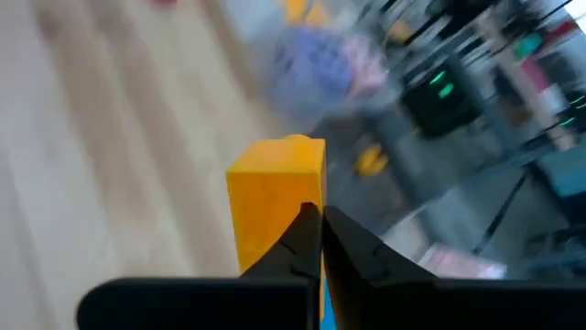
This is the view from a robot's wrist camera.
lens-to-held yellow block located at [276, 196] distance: 4.1 inches.
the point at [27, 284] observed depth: 7.1 inches.
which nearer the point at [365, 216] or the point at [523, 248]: The point at [365, 216].
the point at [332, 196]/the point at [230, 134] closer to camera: The point at [230, 134].
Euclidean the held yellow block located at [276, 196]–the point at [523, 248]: 158.5 inches.
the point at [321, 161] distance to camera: 4.4 inches.
